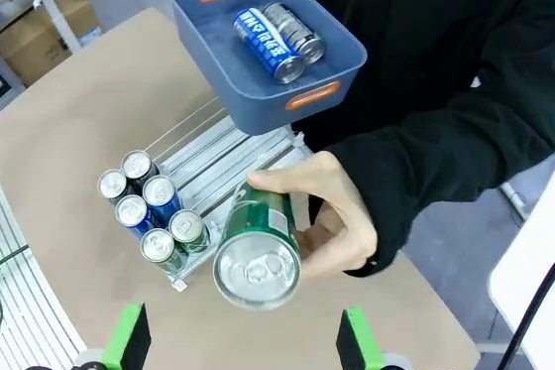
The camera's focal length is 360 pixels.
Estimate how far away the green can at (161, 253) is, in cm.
54.0
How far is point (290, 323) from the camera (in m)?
0.62
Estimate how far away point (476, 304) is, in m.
1.47
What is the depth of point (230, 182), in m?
0.70
